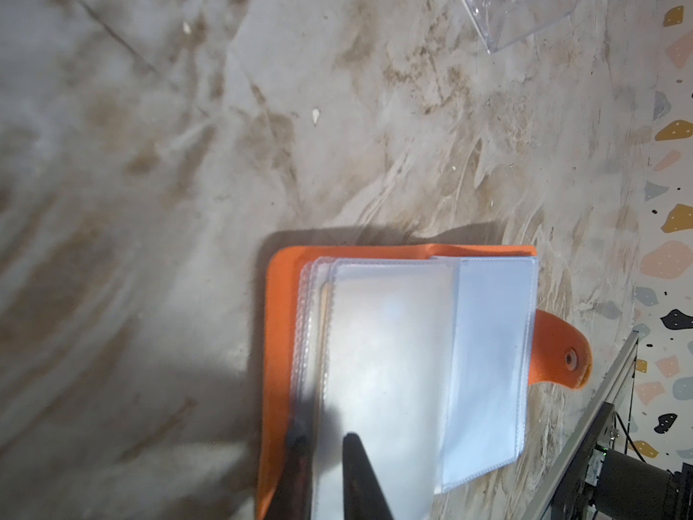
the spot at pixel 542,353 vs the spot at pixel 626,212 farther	the spot at pixel 626,212
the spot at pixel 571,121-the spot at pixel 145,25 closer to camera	the spot at pixel 145,25
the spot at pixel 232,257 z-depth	8 centimeters
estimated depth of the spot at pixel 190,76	7 centimeters
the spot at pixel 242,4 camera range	8 centimeters
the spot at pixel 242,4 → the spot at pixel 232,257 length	6 centimeters
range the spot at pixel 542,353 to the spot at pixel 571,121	17 centimeters
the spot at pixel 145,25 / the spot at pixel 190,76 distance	1 centimeter
